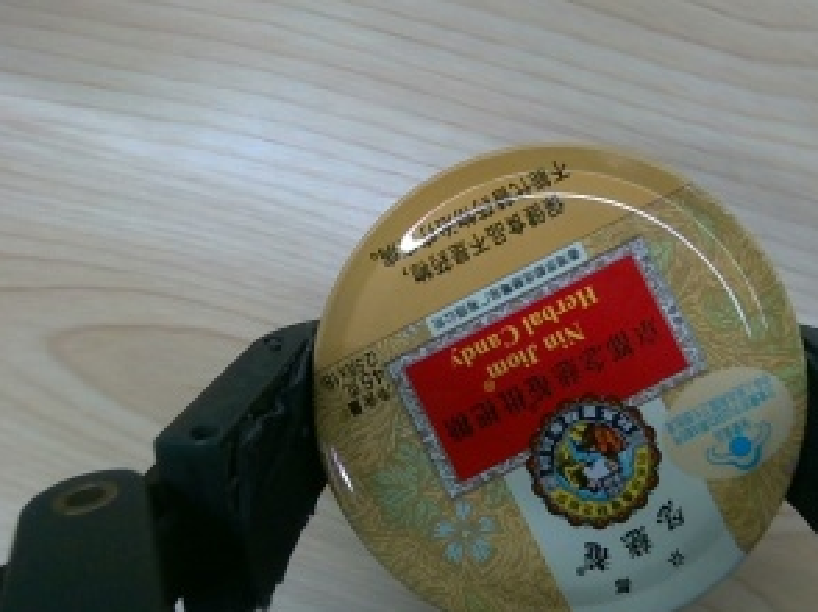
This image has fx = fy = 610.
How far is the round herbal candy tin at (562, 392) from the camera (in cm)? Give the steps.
Real size: about 6.2 cm
Opposite edges: (318, 392), (805, 392)
Apparent size = 805 - 318 = 487 px
Depth = focal length * real size / apparent size = 610 * 6.2 / 487 = 7.8 cm
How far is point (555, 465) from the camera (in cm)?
7.5
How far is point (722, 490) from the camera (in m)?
0.082
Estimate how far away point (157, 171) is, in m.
0.135
